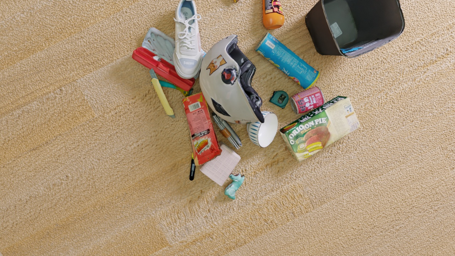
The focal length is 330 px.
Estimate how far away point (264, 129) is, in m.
1.012
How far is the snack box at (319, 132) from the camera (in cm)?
106.0
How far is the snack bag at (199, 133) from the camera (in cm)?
99.9
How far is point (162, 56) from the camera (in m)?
0.937
